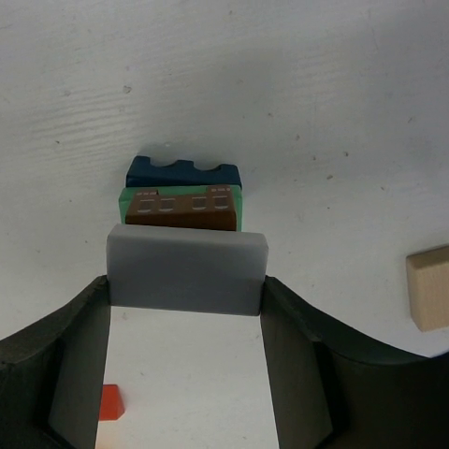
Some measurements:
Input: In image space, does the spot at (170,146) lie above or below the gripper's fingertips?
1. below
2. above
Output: 2. above
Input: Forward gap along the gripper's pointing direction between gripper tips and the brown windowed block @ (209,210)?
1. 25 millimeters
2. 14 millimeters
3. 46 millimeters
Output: 1. 25 millimeters
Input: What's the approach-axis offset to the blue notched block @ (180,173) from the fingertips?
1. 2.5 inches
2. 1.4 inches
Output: 1. 2.5 inches
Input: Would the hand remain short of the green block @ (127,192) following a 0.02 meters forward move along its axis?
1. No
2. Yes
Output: 2. Yes
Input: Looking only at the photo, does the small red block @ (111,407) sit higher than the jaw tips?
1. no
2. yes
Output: 1. no
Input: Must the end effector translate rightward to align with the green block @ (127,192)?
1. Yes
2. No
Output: 2. No
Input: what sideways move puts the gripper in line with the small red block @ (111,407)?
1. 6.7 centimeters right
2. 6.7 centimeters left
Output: 2. 6.7 centimeters left
